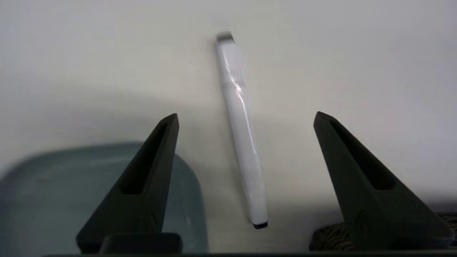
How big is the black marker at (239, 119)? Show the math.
Real span ≈ 16.1 cm
Endpoints: (224, 32), (259, 228)
Apparent span = √((259 - 224)² + (228 - 32)²) = 199 px
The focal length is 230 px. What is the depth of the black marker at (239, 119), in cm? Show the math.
Depth = focal length · real span / apparent span = 230 · 16.1 / 199 = 18.6 cm
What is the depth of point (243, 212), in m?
0.19
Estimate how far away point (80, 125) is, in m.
0.16
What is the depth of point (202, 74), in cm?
18.0
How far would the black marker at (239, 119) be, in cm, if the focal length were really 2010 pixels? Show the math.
Depth = focal length · real span / apparent span = 2010 · 16.1 / 199 = 162.6 cm
